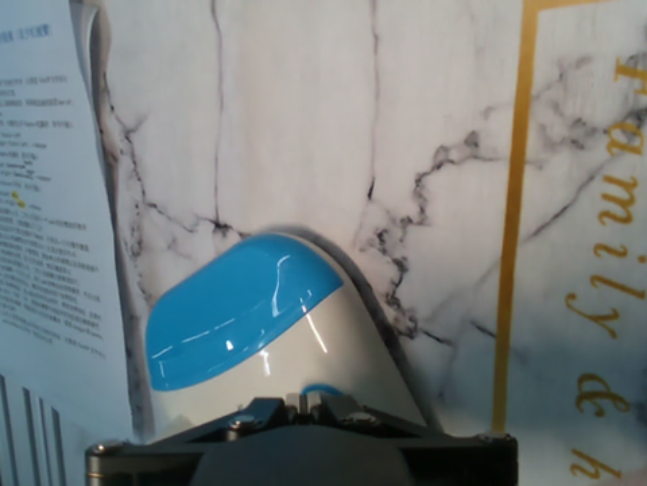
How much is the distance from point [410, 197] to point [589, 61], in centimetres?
8.2 cm

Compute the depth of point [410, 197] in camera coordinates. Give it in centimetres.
25.0 cm

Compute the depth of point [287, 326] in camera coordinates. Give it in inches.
10.7 in

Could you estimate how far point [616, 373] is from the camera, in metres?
0.220 m

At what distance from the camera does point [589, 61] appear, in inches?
7.9 in

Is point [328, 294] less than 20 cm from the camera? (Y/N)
N

